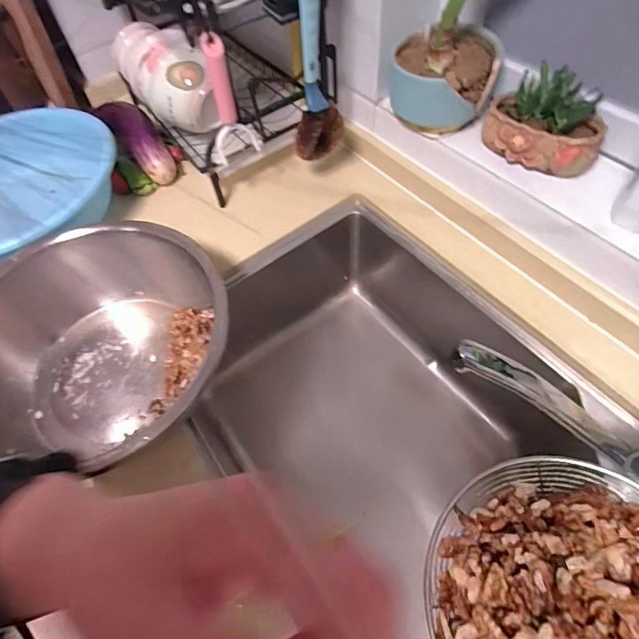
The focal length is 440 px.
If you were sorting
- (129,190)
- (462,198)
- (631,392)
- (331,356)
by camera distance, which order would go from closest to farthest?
(631,392), (462,198), (129,190), (331,356)

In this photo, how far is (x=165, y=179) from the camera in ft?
2.457

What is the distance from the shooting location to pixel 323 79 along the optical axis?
66.0 cm

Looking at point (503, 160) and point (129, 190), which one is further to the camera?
point (129, 190)

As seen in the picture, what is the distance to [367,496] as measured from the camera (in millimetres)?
773

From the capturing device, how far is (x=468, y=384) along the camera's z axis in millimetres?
787

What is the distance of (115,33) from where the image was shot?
814 millimetres

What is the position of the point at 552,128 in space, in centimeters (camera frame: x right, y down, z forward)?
(29.1, -24.2, 54.3)

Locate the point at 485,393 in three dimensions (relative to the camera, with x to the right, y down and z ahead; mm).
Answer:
(274, 117, 771)

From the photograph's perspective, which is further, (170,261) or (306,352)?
(306,352)

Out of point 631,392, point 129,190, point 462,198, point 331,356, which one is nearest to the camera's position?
point 631,392

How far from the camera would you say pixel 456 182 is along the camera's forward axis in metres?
0.640

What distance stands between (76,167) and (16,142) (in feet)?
0.374

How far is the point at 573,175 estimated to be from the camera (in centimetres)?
56.6

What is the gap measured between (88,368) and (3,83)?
80.6 cm

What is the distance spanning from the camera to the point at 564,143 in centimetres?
52.8

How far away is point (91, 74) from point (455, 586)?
1111 millimetres

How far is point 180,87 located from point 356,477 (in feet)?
2.310

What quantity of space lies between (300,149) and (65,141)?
43.7cm

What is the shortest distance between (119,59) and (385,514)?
0.986 meters

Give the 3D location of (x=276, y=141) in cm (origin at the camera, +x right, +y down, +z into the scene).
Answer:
(-7.5, -31.2, 73.7)

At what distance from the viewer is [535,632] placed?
0.248 metres

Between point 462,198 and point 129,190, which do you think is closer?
point 462,198
